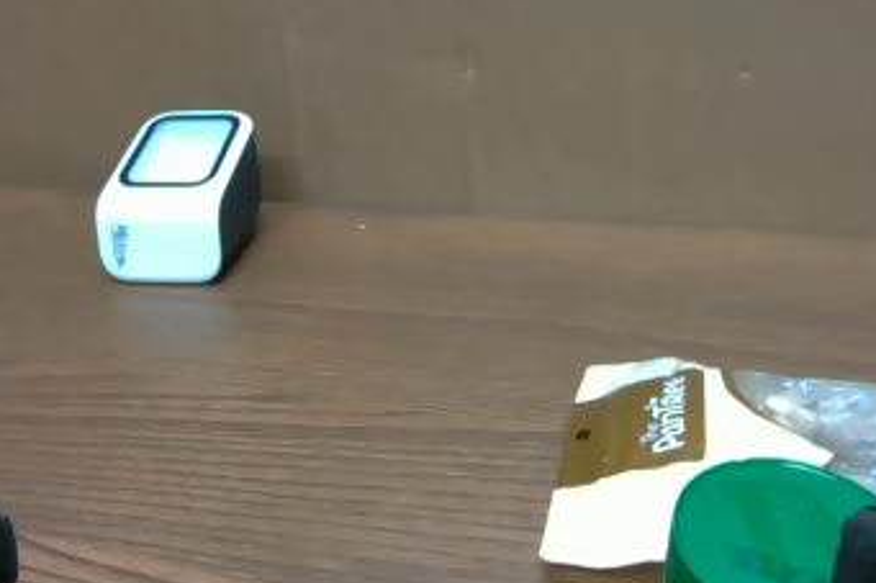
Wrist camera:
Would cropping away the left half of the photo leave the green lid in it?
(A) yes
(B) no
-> (A) yes
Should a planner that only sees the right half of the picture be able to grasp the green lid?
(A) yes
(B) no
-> (A) yes
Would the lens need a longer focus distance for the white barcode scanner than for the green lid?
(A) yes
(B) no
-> (A) yes
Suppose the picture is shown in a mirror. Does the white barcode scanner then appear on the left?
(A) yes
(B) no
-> (B) no
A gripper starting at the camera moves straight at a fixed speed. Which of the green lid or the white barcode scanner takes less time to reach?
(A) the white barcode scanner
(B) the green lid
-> (B) the green lid
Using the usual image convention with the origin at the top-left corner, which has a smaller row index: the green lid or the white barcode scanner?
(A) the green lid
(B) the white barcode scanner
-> (B) the white barcode scanner
